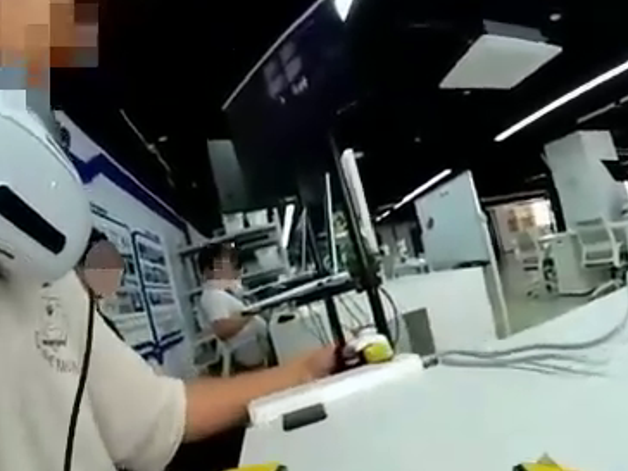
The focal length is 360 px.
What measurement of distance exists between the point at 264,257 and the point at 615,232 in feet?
13.858

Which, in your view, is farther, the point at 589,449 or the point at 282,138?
the point at 282,138

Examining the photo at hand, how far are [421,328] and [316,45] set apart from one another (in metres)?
1.476

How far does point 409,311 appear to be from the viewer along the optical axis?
1795mm

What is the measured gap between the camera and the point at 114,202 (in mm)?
2920

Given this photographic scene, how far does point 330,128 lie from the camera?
0.905 metres

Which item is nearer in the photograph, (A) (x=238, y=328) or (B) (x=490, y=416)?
(B) (x=490, y=416)

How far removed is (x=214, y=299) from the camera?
225.7cm

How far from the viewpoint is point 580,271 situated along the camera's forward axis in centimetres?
319.3

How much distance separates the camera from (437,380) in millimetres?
353

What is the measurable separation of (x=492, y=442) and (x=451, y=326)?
1.735 meters

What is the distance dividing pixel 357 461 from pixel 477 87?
3.915 m

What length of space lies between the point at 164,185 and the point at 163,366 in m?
2.357

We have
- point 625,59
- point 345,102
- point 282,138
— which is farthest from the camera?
point 625,59

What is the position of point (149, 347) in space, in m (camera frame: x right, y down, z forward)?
(-1.507, 0.895, 2.892)

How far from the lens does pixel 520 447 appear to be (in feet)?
0.571

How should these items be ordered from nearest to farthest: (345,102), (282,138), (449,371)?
(449,371), (345,102), (282,138)

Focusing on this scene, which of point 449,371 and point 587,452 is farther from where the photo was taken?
point 449,371

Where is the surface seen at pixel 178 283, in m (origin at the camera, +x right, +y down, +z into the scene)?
(-1.768, 0.544, 4.454)

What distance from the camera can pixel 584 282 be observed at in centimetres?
316.3

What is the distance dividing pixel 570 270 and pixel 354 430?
4.146 metres

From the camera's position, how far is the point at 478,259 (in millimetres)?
2190

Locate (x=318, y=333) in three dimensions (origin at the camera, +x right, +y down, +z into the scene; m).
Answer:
(0.014, 0.467, 1.700)
